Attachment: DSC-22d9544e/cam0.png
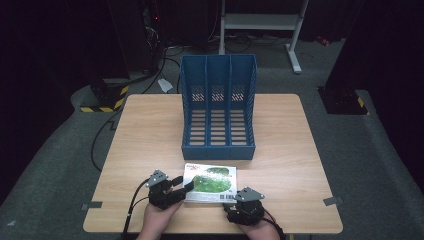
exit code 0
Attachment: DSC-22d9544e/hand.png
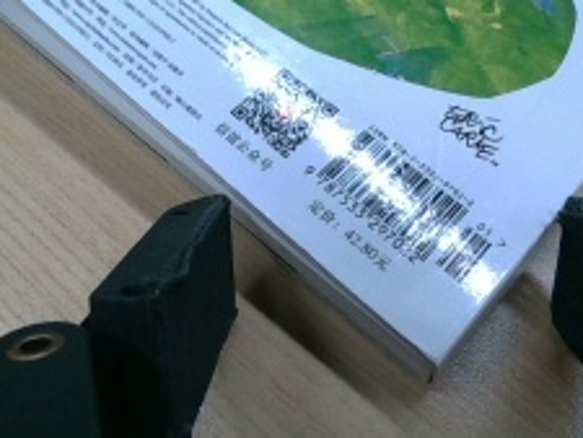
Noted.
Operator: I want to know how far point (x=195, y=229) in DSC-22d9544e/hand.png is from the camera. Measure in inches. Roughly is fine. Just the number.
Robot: 3
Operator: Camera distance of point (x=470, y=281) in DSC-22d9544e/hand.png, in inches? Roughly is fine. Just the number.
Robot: 3
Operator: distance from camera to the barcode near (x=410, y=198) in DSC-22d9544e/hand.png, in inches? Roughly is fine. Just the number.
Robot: 3
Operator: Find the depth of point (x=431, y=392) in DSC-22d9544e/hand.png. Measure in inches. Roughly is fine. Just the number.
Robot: 4
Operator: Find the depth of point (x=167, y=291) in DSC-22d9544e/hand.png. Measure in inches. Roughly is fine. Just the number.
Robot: 3
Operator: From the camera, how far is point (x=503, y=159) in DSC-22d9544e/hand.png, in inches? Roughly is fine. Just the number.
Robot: 3
